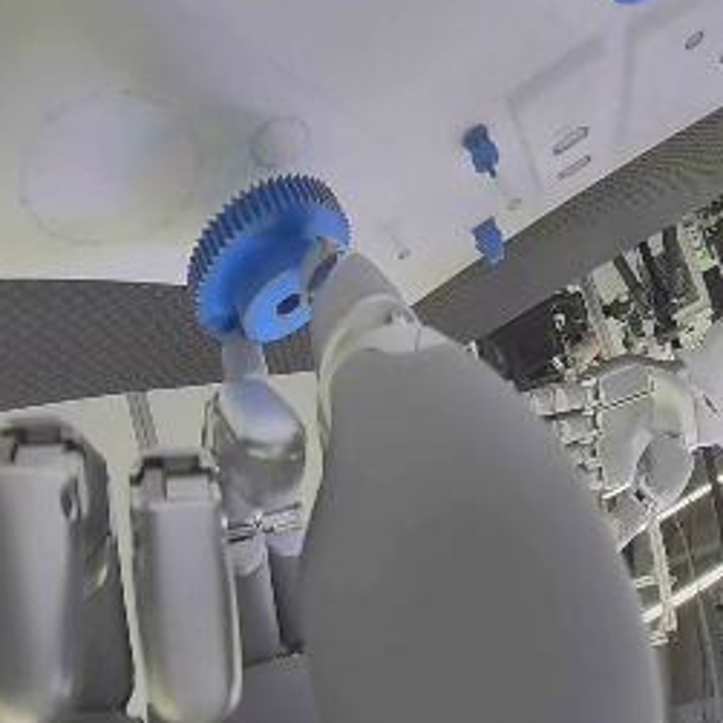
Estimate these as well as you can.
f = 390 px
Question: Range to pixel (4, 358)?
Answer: 16.4 cm

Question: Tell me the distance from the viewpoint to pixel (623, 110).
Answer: 19.4 cm

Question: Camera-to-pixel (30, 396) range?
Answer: 20.6 cm

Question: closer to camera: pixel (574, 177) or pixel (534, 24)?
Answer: pixel (534, 24)

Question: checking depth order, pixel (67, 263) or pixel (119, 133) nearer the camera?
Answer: pixel (119, 133)

